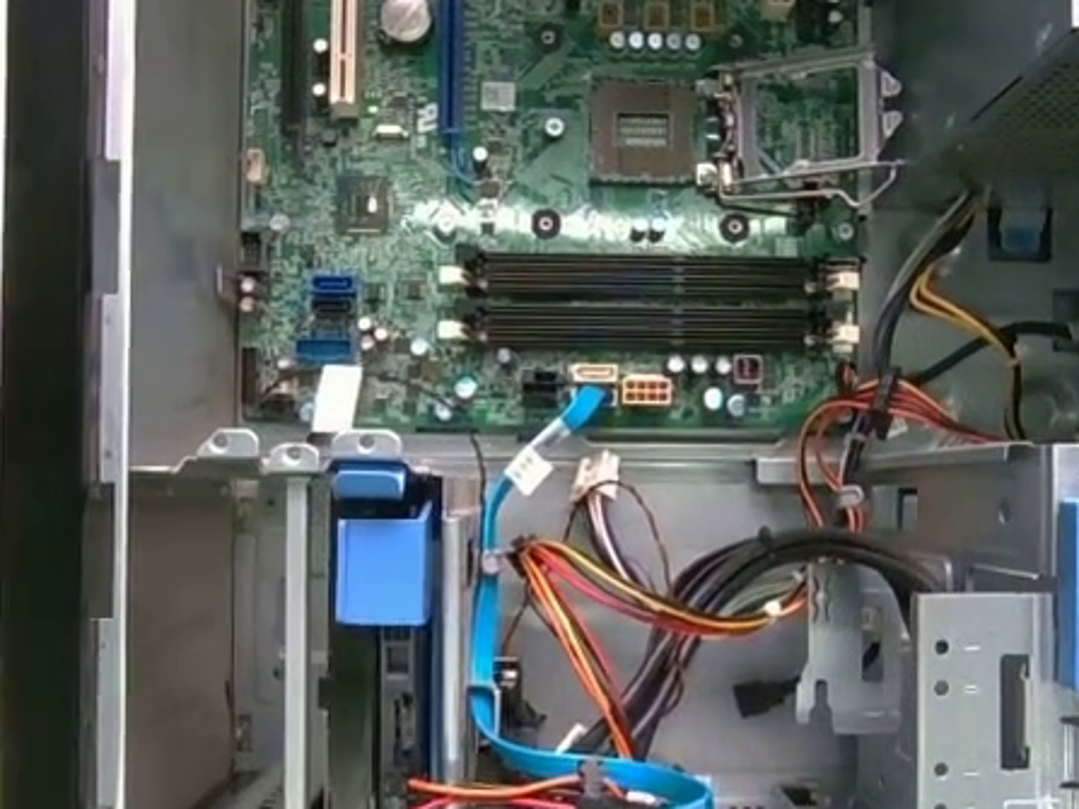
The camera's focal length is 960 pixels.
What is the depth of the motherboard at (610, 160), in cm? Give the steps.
Actual span ≈ 24.5 cm
Edges: (245, 160), (875, 160)
Apparent span = 875 − 245 = 630 px
Depth = focal length × actual span / apparent span = 960 × 24.5 / 630 = 37.3 cm
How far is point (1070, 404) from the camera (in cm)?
39.6
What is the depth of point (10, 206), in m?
0.22
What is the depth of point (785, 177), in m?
0.37
